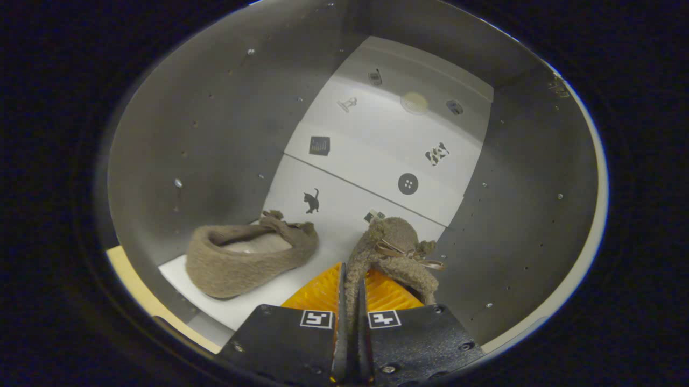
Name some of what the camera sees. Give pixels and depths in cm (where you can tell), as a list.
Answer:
- white shelf floor (258, 295)
- white back panel (371, 160): 29.2 cm
- tan slipper (391, 250)
- matching slipper (245, 257)
- shoe cabinet (226, 123): 13.2 cm

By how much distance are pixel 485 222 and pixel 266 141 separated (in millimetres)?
346

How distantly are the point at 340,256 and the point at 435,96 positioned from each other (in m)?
0.415

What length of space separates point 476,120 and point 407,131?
0.177 metres

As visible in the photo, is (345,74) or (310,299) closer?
(310,299)

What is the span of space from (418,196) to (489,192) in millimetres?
127

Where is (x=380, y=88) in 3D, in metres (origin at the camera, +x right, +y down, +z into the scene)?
(0.058, -0.248, 0.273)

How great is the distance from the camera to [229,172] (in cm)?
18.0

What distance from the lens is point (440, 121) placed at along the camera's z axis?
27.5 centimetres

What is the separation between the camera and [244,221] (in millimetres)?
261

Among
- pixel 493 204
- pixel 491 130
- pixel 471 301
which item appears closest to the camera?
pixel 471 301

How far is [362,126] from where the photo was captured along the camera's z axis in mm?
285

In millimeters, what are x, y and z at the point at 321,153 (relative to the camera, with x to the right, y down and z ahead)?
(-51, -93, 294)

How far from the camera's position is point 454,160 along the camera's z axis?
283 mm

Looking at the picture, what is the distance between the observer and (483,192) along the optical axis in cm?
23.1

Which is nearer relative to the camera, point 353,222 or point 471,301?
point 471,301

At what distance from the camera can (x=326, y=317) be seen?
60mm

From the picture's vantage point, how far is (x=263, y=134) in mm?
208
